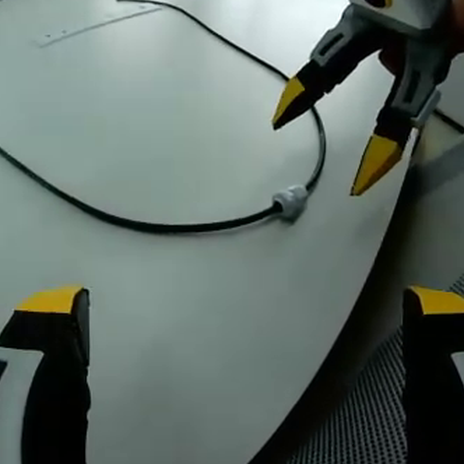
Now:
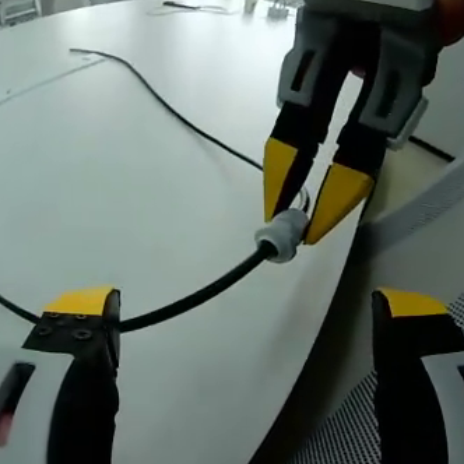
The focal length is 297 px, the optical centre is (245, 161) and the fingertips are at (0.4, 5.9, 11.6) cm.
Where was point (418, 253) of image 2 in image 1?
[463, 197]
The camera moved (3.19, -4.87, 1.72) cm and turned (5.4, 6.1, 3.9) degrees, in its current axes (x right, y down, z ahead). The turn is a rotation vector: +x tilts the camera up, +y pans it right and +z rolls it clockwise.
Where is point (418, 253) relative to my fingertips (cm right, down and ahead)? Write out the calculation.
In image 1: (463, 197)
Lens distortion: too large to triangulate
Estimated depth ≈ 25.8 cm
Right of the camera ≈ 17.9 cm
Down from the camera ≈ 9.5 cm
Offset = (right, down, depth) - fingertips = (17.9, 9.5, 25.8) - (0.4, 5.9, 11.6) = (17.5, 3.6, 14.2) cm
Would closing now pinch that exact spot? no
